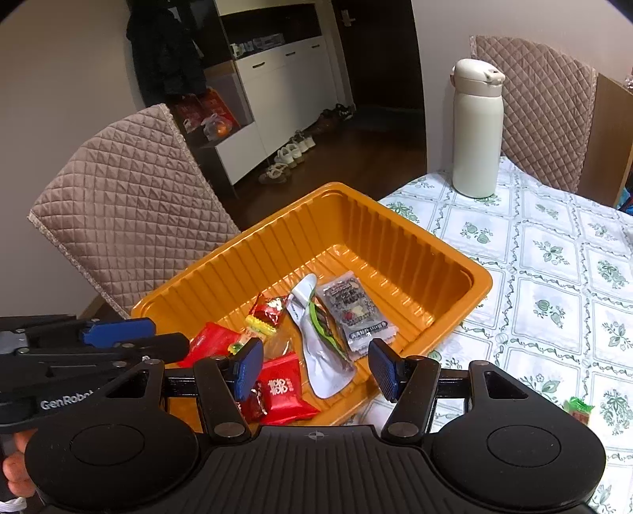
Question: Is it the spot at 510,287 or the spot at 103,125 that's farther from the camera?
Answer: The spot at 103,125

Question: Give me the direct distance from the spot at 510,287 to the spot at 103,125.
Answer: Around 198 cm

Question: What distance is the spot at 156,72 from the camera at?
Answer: Around 131 cm

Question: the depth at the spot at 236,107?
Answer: Around 175 cm

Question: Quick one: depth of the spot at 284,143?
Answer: Around 218 cm

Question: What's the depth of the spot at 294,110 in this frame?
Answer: Around 215 cm

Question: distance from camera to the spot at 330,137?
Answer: Around 236 cm

